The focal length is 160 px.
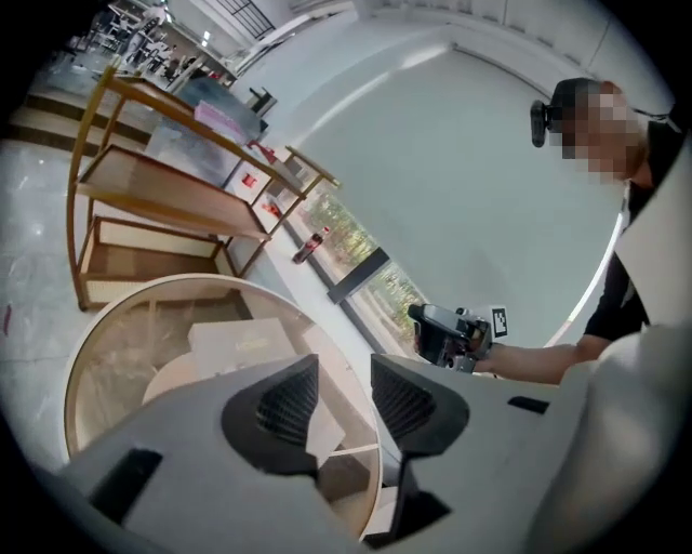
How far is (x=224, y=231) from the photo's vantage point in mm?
428

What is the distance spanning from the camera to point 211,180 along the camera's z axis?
0.696 m

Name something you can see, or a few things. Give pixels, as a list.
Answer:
- book (231, 344)

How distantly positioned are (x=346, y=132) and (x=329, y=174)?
50.9 centimetres

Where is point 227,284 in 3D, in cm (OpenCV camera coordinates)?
(-26.9, 2.1, 32.3)

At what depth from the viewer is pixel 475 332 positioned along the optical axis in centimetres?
22.7

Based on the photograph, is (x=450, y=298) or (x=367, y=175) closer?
(x=450, y=298)

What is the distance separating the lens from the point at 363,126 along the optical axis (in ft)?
2.383

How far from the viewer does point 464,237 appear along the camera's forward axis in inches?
22.09

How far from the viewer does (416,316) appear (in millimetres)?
243

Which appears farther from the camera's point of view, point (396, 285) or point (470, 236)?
point (396, 285)

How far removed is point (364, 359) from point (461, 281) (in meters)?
0.509

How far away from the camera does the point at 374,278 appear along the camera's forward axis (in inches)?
32.98

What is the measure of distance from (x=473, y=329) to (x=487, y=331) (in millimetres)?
25

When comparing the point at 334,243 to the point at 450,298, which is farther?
the point at 334,243

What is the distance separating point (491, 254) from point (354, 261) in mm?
654

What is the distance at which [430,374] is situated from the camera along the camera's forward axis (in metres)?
0.075

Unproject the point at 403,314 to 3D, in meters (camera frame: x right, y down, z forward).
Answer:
(0.294, 0.200, 0.786)
